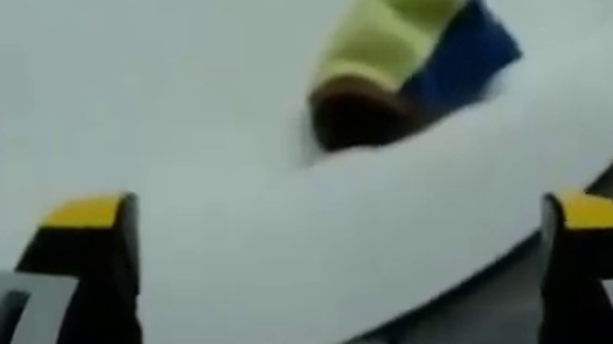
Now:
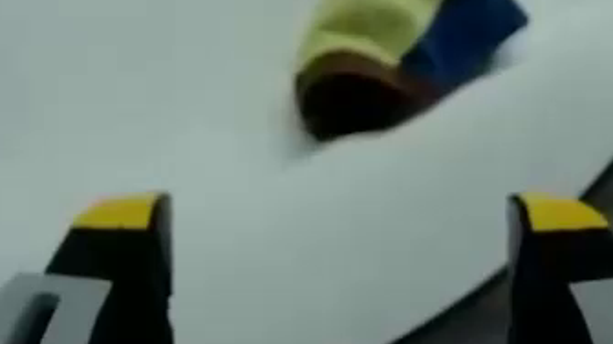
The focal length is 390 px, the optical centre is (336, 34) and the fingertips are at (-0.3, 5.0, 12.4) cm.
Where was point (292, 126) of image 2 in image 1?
[305, 139]
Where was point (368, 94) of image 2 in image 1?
[371, 114]
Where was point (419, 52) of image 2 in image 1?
[419, 79]
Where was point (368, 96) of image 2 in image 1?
[371, 116]
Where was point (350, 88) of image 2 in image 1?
[355, 108]
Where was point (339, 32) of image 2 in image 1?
[349, 58]
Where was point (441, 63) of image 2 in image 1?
[438, 90]
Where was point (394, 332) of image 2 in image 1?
[380, 318]
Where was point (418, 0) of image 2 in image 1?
[419, 34]
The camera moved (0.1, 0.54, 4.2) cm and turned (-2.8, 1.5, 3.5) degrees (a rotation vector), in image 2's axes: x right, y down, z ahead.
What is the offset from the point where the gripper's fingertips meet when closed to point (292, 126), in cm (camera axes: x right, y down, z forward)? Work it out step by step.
In image 1: (305, 139)
Lens distortion: small
With the camera's turn undone = (305, 139) rotated by (2.8, -1.5, -3.5) degrees = (301, 121)
Parallax in x = 301 - 292 = 9 px, too small to triangulate
Depth ~ 27.0 cm
Right of the camera = (x - centre x) * depth / focal length = (292 - 336) * 27.0 / 390 = -3.0 cm
Down from the camera = (y - centre y) * depth / focal length = (126 - 34) * 27.0 / 390 = 6.4 cm
From the fingertips = (right, down, depth) - fingertips = (-3.0, 6.4, 27.0) - (-0.3, 5.0, 12.4) = (-2.7, 1.4, 14.6) cm
If I closed now, would that point be between the fingertips? no
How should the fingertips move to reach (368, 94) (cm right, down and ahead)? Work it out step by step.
In image 1: (371, 114)
Lens distortion: small
With the camera's turn undone = (371, 114) rotated by (2.8, -1.5, -3.5) degrees = (365, 92)
Parallax in x = 365 - 368 = -3 px, too small to triangulate
Depth ~ 27.0 cm
Right of the camera = (x - centre x) * depth / focal length = (368 - 336) * 27.0 / 390 = 2.2 cm
Down from the camera = (y - centre y) * depth / focal length = (94 - 34) * 27.0 / 390 = 4.2 cm
From the fingertips = (right, down, depth) - fingertips = (2.2, 4.2, 27.0) - (-0.3, 5.0, 12.4) = (2.5, -0.8, 14.6) cm
If I closed now, would that point be between the fingertips? no
